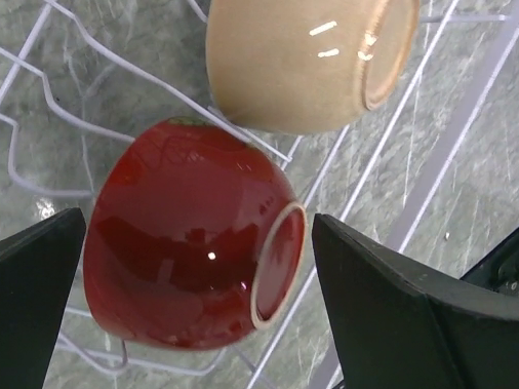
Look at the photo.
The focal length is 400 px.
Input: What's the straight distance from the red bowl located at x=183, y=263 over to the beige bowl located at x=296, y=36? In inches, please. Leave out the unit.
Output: 3.9
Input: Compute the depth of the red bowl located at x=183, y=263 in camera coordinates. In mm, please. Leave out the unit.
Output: 150
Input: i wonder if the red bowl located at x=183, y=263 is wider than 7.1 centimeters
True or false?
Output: True
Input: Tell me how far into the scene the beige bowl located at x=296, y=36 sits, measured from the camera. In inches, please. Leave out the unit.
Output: 6.2
